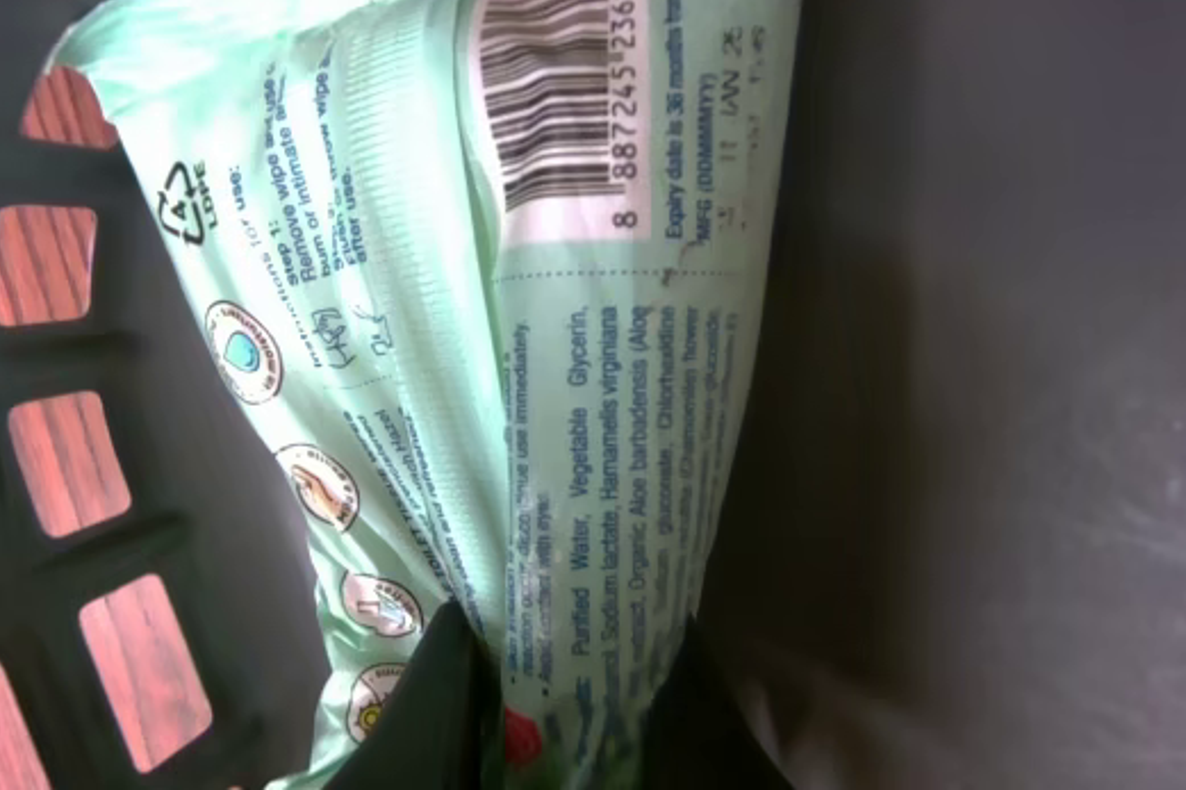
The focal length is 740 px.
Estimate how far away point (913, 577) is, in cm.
9.2
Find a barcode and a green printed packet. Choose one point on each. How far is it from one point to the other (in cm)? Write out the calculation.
Barcode: pixel (545, 26), depth ≈ 6.3 cm
Green printed packet: pixel (454, 153), depth ≈ 6.9 cm
Difference in the image plane ≈ 1.2 cm
Depth difference = 6.9 - 6.3 = 0.6 cm
Distance = √(difference in the image plane² + depth difference²) = √(1.2² + 0.6²) = 1.3 cm
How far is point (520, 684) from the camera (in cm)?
7.0
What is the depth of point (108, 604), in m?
0.108
